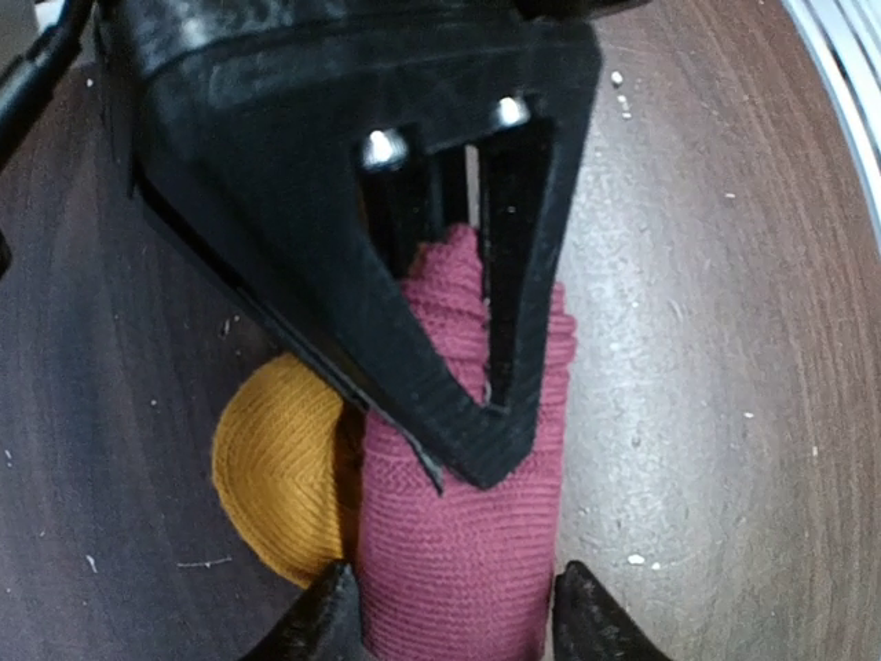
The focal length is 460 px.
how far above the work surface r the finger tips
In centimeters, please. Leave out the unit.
1.5
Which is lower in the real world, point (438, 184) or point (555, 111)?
point (438, 184)
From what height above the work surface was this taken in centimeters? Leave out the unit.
11.1
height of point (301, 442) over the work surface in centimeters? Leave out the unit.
2.0
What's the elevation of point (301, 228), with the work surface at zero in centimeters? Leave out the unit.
6.6
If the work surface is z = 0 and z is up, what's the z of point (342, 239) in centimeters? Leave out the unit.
6.2
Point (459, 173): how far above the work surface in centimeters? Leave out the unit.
2.2
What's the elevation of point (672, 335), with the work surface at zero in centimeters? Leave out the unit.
0.0
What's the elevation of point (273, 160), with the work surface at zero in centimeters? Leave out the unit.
7.1
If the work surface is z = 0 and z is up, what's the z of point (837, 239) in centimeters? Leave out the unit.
0.0
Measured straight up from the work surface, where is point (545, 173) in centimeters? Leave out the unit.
4.6
